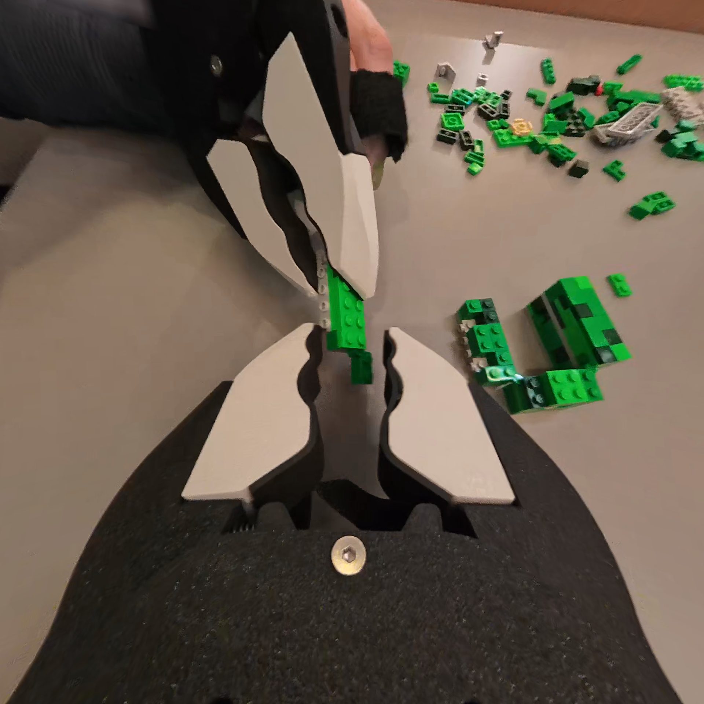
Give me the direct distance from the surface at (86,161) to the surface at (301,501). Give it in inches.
10.7 inches

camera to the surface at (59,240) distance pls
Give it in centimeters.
18.7 centimeters

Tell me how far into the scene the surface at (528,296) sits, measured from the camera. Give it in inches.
7.5 inches

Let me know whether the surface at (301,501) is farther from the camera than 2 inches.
yep

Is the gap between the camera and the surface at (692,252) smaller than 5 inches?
nope

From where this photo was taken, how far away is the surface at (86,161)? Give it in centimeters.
21.0 centimeters

